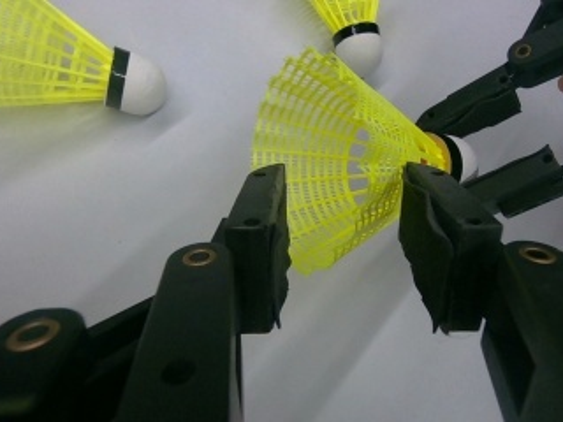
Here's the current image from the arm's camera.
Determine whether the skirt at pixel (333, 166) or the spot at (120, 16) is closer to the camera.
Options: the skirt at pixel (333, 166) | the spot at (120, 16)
the skirt at pixel (333, 166)
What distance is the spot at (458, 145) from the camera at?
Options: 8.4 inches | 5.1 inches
5.1 inches
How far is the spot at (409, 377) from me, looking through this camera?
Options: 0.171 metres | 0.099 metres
0.171 metres
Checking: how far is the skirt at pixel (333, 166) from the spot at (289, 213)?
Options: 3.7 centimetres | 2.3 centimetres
2.3 centimetres
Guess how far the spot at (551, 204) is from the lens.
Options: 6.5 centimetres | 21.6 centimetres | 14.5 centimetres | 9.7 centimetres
21.6 centimetres
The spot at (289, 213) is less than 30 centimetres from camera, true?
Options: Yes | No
Yes
